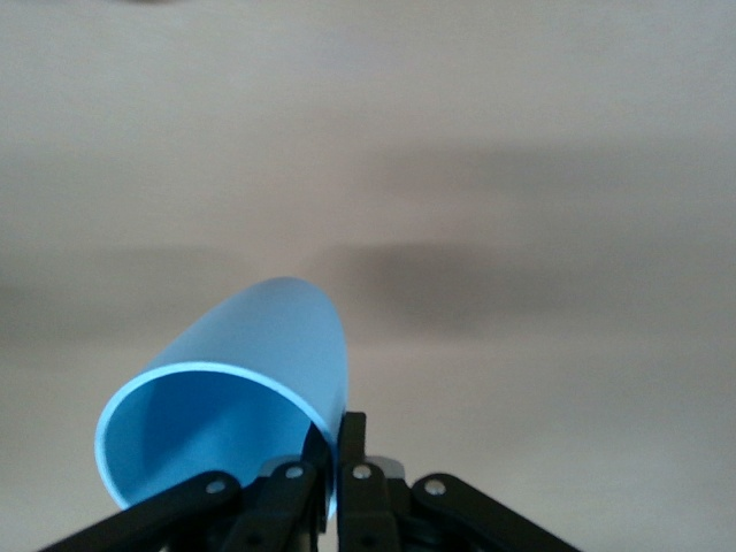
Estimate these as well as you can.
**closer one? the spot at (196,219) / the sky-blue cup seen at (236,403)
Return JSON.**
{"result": "sky-blue cup seen at (236,403)"}

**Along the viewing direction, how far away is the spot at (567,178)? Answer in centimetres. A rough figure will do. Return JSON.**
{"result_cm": 32}

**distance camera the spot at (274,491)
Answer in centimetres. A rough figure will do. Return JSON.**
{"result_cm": 11}

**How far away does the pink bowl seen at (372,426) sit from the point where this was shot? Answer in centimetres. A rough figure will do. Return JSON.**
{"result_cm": null}

